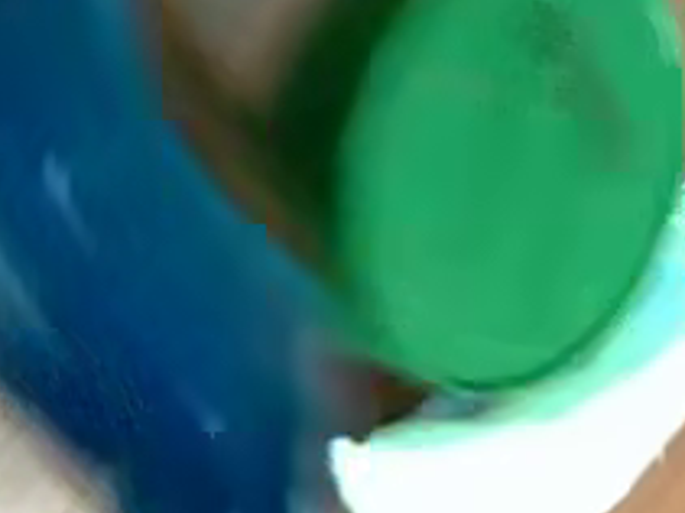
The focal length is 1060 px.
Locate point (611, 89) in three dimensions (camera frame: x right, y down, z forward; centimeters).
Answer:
(3.9, -2.4, 15.3)

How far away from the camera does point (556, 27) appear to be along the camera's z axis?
0.14 meters

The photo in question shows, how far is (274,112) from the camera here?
5.65 inches

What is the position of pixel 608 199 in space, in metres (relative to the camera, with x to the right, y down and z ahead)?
(0.040, -0.008, 0.158)

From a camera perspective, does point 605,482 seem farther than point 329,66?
Yes

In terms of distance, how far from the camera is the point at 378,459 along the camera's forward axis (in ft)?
0.75

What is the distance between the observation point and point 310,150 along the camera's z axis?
0.14 meters

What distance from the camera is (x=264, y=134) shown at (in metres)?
0.15

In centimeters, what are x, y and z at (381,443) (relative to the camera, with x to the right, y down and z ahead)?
(0.9, 4.1, 23.0)

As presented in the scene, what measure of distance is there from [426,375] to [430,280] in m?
0.01

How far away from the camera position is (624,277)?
16.5cm

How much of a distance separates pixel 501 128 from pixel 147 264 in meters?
0.07

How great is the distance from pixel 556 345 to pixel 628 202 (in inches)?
0.96

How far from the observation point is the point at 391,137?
0.441ft

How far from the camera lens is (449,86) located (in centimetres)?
13.7

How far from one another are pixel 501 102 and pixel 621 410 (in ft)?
0.53

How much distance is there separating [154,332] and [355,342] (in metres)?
0.06

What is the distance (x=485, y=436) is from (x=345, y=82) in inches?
5.06

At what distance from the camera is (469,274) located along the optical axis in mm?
147
